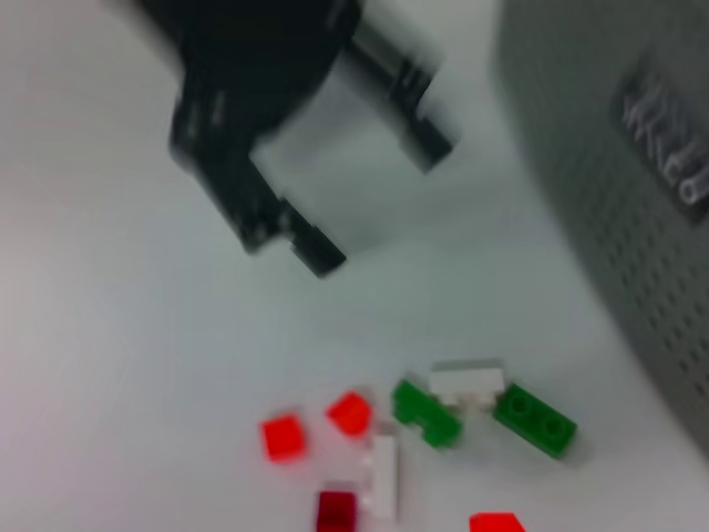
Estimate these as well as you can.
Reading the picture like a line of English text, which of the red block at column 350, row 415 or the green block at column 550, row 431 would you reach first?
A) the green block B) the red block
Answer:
B
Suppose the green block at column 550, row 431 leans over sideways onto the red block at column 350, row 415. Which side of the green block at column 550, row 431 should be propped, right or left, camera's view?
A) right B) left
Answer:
B
